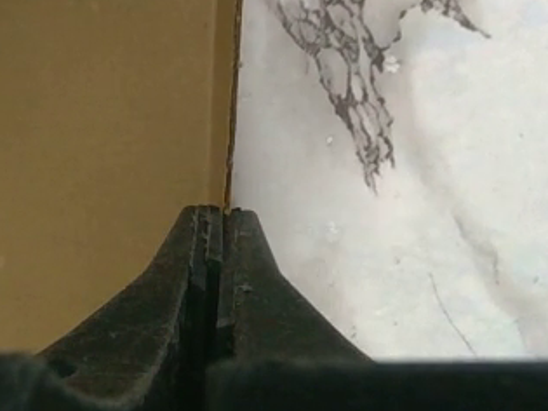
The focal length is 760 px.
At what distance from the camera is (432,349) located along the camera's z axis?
0.24 meters

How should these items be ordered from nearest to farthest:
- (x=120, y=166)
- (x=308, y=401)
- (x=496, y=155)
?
1. (x=308, y=401)
2. (x=120, y=166)
3. (x=496, y=155)

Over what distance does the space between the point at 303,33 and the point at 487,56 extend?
0.189ft

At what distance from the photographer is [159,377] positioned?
2.80 inches

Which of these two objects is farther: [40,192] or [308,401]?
[40,192]

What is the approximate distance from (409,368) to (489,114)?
0.21m

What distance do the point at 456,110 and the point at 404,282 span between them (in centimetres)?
5.6

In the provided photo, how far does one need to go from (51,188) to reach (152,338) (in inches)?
5.46

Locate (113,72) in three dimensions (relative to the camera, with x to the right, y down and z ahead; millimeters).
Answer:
(-44, -37, 205)

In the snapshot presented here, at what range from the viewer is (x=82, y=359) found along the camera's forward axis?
0.251 feet

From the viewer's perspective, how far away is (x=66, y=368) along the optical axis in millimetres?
74

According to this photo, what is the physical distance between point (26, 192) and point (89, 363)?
0.15m

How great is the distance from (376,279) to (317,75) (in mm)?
66

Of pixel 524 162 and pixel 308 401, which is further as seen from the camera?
pixel 524 162

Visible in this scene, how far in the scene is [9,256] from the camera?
8.53 inches

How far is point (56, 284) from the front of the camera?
0.22m

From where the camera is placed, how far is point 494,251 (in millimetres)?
241

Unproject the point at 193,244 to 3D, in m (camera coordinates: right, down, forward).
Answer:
(-0.013, 0.006, 0.119)

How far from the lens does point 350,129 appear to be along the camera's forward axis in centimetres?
23.0

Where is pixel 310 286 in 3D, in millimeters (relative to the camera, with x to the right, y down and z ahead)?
(11, 24, 237)

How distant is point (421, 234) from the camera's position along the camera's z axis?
23.8 centimetres

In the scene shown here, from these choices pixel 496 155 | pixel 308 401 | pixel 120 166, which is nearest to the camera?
pixel 308 401
